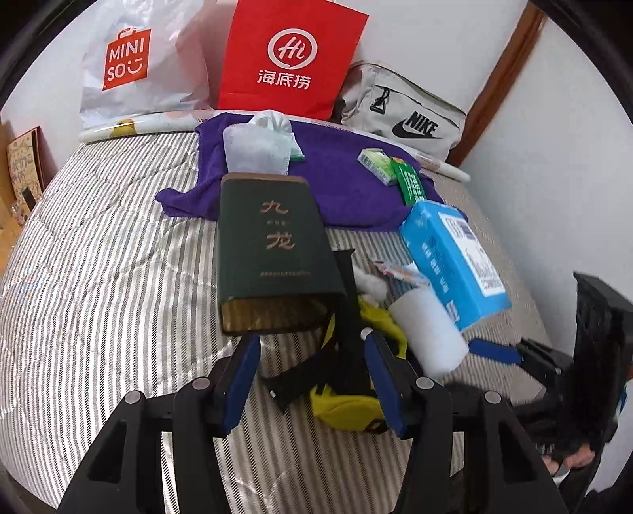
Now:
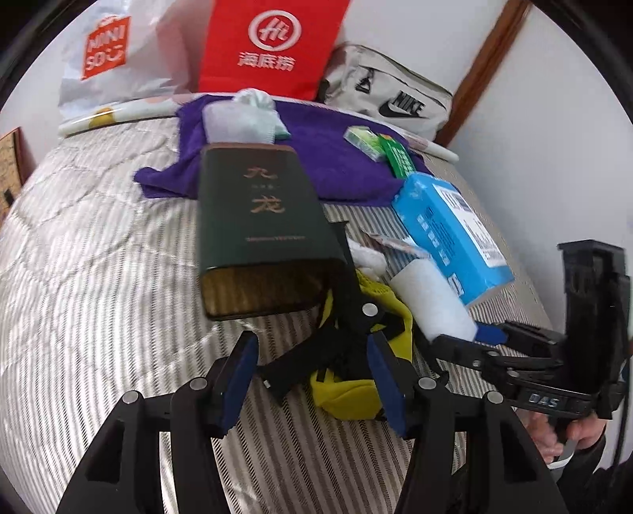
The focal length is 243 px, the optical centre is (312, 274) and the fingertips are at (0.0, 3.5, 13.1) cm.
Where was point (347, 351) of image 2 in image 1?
[345, 369]
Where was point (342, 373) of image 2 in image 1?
[338, 389]
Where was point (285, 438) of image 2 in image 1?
[284, 442]
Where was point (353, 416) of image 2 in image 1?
[346, 426]
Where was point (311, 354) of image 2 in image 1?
[313, 370]
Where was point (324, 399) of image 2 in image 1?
[322, 410]
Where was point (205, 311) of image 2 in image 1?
[222, 328]
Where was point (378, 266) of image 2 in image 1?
[379, 293]
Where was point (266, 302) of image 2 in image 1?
[276, 322]
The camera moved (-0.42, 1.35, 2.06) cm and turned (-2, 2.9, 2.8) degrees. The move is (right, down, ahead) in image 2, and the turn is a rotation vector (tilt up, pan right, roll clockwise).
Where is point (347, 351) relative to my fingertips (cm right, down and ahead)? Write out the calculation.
Same point in image 1: (345, 369)
Lens distortion: small
Corrected for the turn = (345, 369) rotated by (2, -2.9, -2.8) degrees = (337, 357)
Shift in x = 337 - 347 = -10 px
Pixels from centre = 337 - 312 = 25 px
Depth = (focal length * move right - pixels from centre * move ahead) / shift = (243 * (-0.42) - 25 * 2.06) / (-10) = (-102.06 - 51.5) / (-10) = -153.56 / (-10) = 15.4 cm
Right of the camera ~ 2.3 cm
Down from the camera ~ 5.1 cm
Offset = (right, down, depth) - fingertips = (2.3, 5.1, 15.4) - (0.0, 3.5, 13.1) = (2.3, 1.6, 2.3) cm
Between the fingers? no
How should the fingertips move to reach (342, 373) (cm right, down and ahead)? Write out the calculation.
Same point in image 1: (338, 389)
Lens distortion: small
Corrected for the turn = (338, 389) rotated by (2, -2.9, -2.8) degrees = (331, 377)
Shift in x = 331 - 342 = -11 px
Pixels from centre = 331 - 312 = 19 px
Depth = (focal length * move right - pixels from centre * move ahead) / shift = (243 * (-0.42) - 19 * 2.06) / (-11) = (-102.06 - 39.14) / (-11) = -141.2 / (-11) = 12.8 cm
Right of the camera ~ 1.7 cm
Down from the camera ~ 5.6 cm
Offset = (right, down, depth) - fingertips = (1.7, 5.6, 12.8) - (0.0, 3.5, 13.1) = (1.7, 2.1, -0.3) cm
Between the fingers? no
